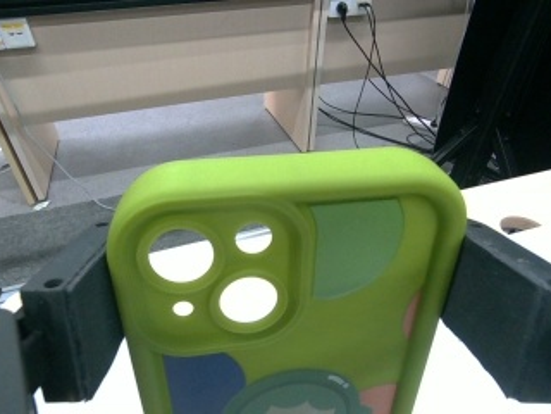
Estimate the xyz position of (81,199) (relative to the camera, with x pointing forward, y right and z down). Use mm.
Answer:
(1483, -800, -32)

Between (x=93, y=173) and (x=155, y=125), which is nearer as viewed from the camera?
(x=93, y=173)

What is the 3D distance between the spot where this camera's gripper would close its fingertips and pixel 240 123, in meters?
1.994

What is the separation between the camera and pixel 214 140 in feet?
6.204

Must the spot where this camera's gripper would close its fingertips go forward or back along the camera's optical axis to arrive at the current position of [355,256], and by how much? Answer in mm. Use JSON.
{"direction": "back", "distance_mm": 40}

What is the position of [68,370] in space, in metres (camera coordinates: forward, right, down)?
(0.062, -0.036, 0.028)

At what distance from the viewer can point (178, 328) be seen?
2.88 inches

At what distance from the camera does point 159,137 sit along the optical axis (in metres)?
1.902

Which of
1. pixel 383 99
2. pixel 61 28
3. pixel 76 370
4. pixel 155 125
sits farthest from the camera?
pixel 383 99

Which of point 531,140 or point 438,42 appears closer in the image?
point 531,140

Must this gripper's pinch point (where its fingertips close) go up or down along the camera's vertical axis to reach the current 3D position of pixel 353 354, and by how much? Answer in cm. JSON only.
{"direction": "down", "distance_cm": 2.7}

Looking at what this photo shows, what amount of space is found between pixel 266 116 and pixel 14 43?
1260 mm

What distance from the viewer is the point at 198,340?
7.5 cm

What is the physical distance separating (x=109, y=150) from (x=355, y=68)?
1217 mm

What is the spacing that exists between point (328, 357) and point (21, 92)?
1.489 metres

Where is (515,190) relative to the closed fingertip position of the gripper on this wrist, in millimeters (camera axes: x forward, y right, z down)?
(380, 302, -28)

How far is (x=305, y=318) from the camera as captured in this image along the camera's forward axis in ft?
0.256

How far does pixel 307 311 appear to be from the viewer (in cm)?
7.7

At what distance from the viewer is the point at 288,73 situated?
1538 millimetres

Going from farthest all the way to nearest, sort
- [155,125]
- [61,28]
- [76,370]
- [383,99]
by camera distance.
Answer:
[383,99] > [155,125] > [61,28] > [76,370]

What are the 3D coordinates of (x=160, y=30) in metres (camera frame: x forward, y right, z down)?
(1.266, -0.400, -0.615)

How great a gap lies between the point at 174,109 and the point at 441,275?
224.6 centimetres

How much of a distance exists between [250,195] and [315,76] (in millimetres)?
1607

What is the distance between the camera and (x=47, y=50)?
3.820 feet

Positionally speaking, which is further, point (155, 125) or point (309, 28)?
point (155, 125)

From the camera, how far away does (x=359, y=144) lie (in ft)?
6.056
